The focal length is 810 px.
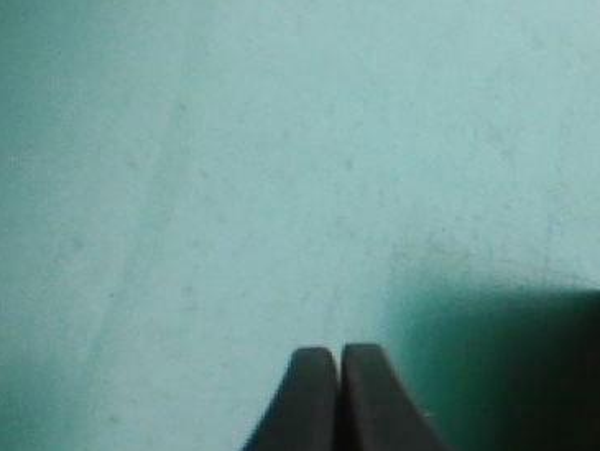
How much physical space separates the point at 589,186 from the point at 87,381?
227 mm

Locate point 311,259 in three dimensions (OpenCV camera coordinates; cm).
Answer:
(0.4, 1.2, 28.4)

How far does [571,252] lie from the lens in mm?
340

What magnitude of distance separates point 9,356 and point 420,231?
0.150 meters

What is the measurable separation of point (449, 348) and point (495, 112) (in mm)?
102

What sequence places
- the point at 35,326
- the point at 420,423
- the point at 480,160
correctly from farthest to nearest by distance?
1. the point at 480,160
2. the point at 35,326
3. the point at 420,423

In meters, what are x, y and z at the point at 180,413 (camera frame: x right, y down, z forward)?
(-0.037, 0.058, 0.254)

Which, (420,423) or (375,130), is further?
(375,130)

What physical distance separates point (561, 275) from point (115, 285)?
185 millimetres

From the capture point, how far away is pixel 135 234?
257 millimetres

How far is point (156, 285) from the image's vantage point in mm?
257

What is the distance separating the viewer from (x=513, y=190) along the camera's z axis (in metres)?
0.332

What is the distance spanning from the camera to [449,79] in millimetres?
328

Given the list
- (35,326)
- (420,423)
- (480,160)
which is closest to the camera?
(420,423)

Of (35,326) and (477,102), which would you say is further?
(477,102)

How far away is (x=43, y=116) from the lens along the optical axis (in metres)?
0.251

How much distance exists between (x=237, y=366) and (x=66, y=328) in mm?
55

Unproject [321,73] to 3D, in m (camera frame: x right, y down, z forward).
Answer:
(0.008, -0.057, 0.300)

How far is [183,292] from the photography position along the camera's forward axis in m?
0.261

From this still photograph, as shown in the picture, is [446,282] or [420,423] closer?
[420,423]

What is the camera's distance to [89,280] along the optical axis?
24.9 cm

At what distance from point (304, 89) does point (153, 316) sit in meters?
0.099

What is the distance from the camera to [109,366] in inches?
9.71
